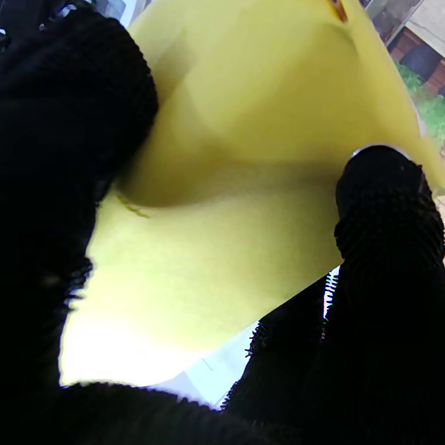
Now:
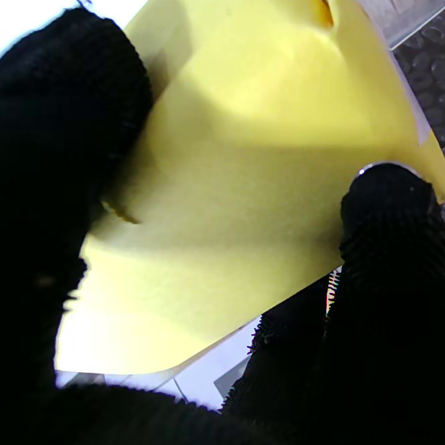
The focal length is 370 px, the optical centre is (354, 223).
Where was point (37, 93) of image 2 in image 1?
on the gripper
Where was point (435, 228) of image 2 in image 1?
on the gripper
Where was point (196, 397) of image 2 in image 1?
hidden
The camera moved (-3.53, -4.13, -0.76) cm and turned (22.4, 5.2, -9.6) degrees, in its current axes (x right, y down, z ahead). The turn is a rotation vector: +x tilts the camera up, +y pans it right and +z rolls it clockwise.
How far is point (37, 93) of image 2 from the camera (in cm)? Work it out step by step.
Same point in image 1: it moves with the camera, so can't triangulate
Depth by eye ≈ 6.4 cm
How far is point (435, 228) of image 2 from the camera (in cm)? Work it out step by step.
Same point in image 1: it moves with the camera, so can't triangulate
Depth by eye ≈ 7.5 cm
